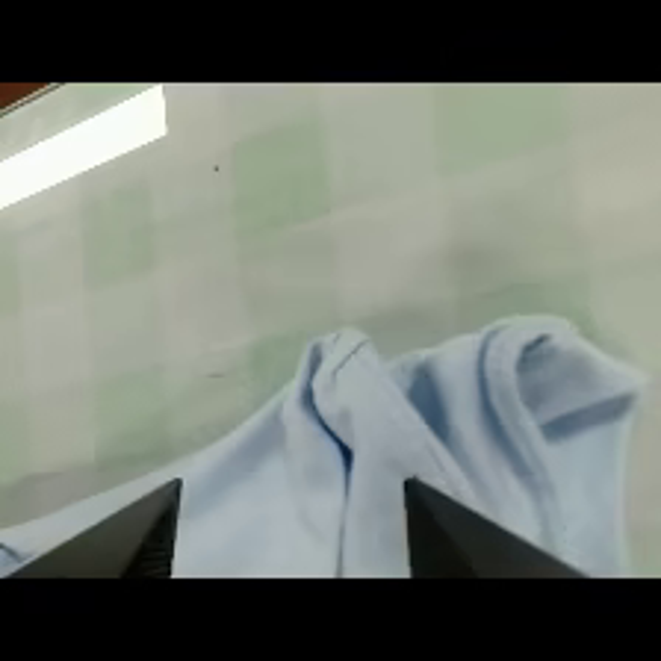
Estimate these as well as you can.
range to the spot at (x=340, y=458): 9.2 inches
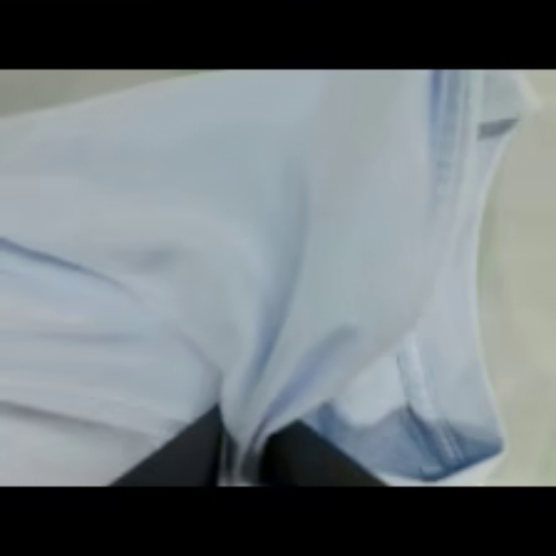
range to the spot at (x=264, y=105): 8.0 inches
